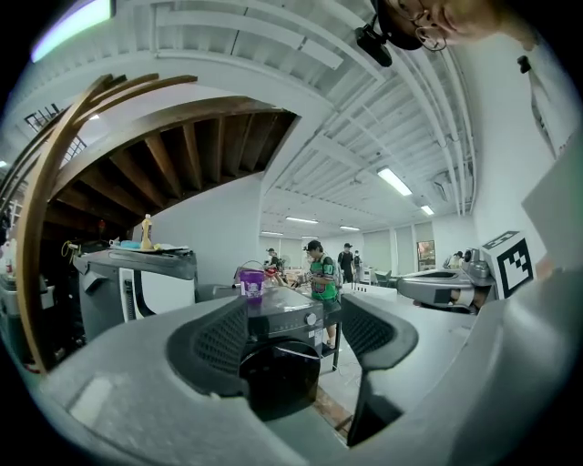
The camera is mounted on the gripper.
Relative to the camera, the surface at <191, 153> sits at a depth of 0.959 meters.
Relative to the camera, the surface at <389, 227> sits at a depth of 4.954 meters.
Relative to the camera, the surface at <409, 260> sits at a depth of 4.236 meters.
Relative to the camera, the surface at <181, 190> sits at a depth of 1.468 meters.
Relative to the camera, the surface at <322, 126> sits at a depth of 1.173 meters.
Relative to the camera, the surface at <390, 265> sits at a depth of 4.675 meters.
